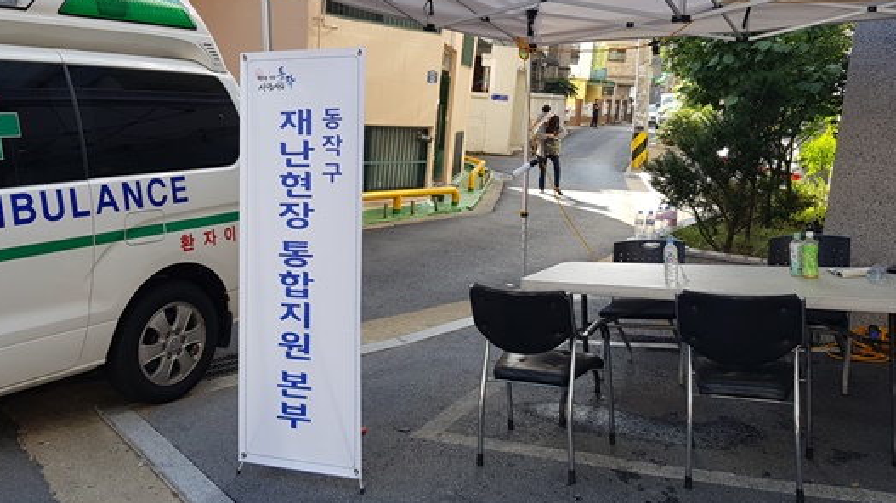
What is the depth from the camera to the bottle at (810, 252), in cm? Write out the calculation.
Opposite edges: (809, 231), (809, 278)
Physical size across the view: about 21.9 cm
Size in pixels = 278 - 231 = 47 px
Focal length: about 820 px
Depth = focal length * physical size / size in pixels = 820 * 21.9 / 47 = 382.1 cm
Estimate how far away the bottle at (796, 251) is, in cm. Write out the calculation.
Opposite edges: (795, 232), (794, 276)
Physical size across the view: about 20.4 cm
Size in pixels = sqrt((795 - 794)^2 + (276 - 232)^2) = 44 px
Depth = focal length * physical size / size in pixels = 820 * 20.4 / 44 = 380.2 cm
